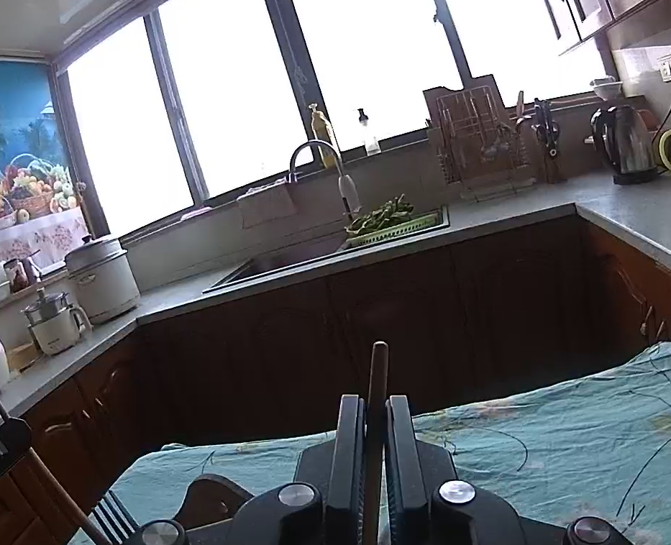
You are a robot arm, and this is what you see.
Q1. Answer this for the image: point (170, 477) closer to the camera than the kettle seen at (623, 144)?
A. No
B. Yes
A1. B

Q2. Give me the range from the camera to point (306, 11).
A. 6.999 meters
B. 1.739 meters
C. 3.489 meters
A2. B

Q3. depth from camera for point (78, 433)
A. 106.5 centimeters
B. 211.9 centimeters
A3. A

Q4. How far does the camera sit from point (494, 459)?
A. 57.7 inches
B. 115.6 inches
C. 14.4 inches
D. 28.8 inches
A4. C

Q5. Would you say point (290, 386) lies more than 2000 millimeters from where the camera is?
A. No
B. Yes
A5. A

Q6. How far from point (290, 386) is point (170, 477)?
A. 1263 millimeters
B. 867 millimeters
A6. B

